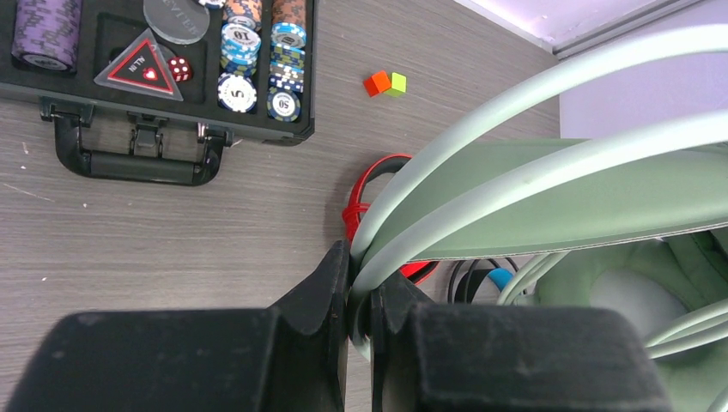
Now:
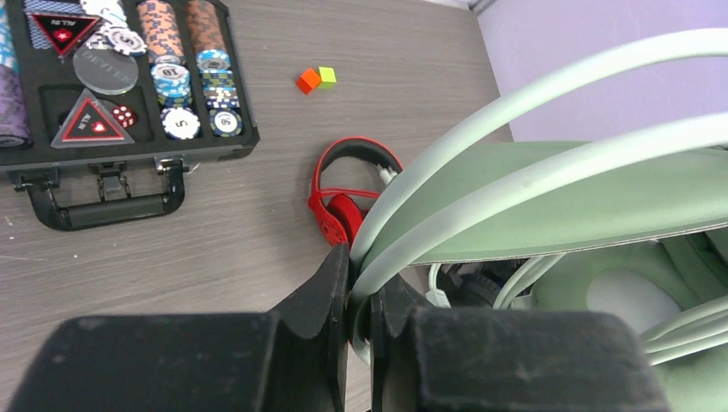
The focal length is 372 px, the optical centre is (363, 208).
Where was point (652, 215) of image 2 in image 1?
moved
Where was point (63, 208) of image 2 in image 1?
[86, 150]
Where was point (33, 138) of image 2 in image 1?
[78, 67]
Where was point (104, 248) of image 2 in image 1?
[117, 204]
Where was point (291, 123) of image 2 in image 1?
[347, 122]
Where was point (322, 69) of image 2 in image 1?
[395, 74]
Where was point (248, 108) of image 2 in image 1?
[311, 96]
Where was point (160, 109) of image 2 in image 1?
[220, 72]
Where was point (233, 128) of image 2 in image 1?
[290, 113]
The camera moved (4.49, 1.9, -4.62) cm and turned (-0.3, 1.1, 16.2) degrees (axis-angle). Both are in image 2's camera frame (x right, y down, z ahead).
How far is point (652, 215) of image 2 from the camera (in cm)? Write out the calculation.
In image 1: it moved, so can't triangulate
Depth ≈ 9.3 cm
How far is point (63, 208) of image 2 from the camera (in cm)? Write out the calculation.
In image 1: (86, 150)
Lens distortion: small
Corrected for the turn = (86, 150) rotated by (0.3, -1.1, -16.2) degrees = (69, 229)
Disparity in y = 229 - 208 = 21 px
Pixels from centre = 229 - 208 = 21 px
Depth = (focal length × move down - pixels from centre × move ahead) / disparity = (372 × 1.9 - 21 × (-4.62)) / 21 = (706.8 - (-97.02)) / 21 = 803.82 / 21 = 38.3 cm
